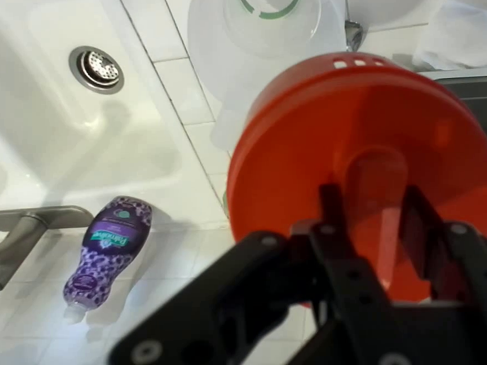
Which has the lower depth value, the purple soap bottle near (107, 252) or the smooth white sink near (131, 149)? The purple soap bottle
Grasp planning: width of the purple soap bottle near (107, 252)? 8.5 centimetres
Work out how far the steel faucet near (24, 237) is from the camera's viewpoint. 81.3 centimetres
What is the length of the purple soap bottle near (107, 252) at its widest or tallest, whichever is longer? 22.6 centimetres
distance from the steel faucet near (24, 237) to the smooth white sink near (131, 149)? 26.9 centimetres
